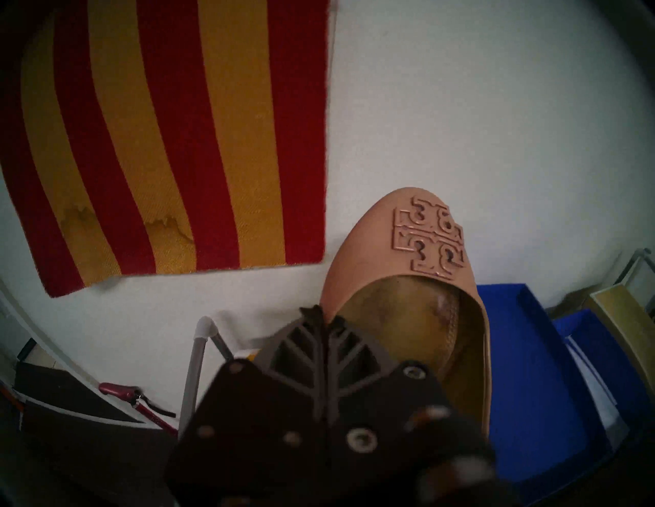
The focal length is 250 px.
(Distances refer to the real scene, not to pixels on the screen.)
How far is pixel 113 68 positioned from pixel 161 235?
0.541ft

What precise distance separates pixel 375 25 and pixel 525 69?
0.513ft

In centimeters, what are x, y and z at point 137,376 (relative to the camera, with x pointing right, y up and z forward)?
(-40.2, -26.5, 46.2)

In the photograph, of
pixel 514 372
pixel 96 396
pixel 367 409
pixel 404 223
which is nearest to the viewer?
pixel 367 409

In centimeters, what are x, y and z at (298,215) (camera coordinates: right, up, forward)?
(-2.8, 3.9, 25.6)

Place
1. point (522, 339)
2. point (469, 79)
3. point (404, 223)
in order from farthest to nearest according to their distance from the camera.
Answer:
point (522, 339), point (469, 79), point (404, 223)

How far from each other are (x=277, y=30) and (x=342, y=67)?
0.057 m

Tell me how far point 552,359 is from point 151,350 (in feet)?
2.130

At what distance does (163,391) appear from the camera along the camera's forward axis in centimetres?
51.8

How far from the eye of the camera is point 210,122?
0.638 feet

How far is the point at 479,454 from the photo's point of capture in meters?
0.046

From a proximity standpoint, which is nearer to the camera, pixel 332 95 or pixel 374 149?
pixel 332 95

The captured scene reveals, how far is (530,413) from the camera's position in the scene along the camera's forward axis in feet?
0.818

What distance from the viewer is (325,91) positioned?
0.186 metres

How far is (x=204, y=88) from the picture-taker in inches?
6.95

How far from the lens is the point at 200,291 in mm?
322

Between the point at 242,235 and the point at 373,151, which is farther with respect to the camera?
the point at 242,235

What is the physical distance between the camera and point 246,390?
69mm

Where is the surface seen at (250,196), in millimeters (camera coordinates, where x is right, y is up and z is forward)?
(-74, 55, 242)

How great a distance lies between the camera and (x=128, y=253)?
0.830ft

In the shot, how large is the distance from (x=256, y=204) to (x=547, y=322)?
1.445 feet

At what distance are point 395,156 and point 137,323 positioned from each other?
432 millimetres

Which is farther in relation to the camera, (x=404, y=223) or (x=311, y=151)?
(x=311, y=151)
